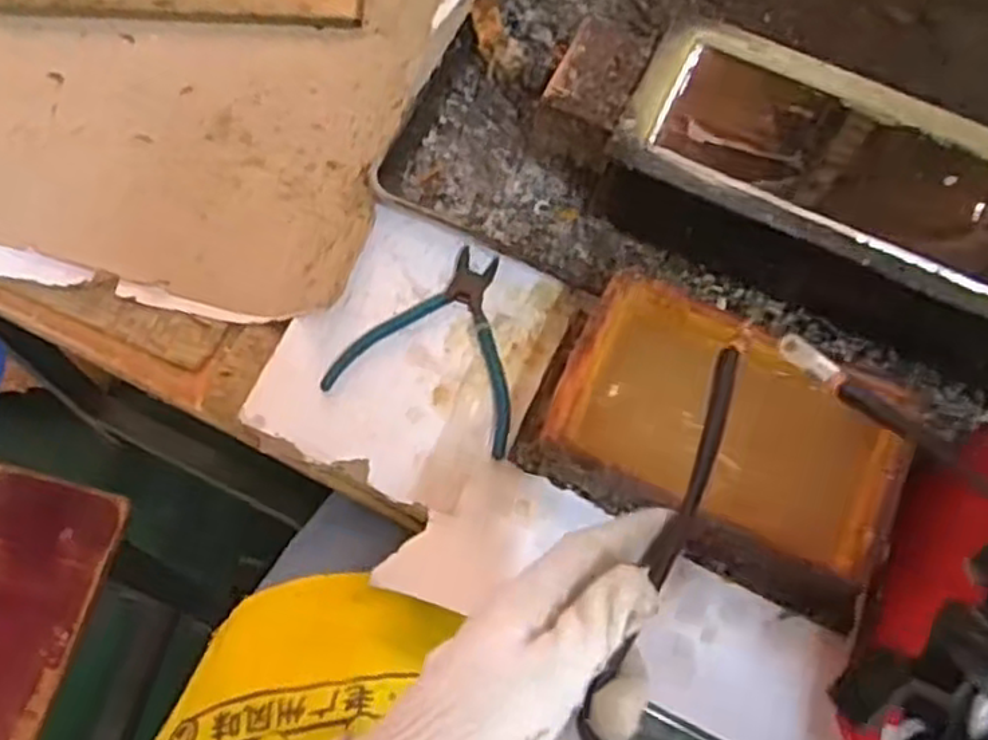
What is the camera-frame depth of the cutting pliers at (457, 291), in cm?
58.4
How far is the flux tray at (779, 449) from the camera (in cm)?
53.2
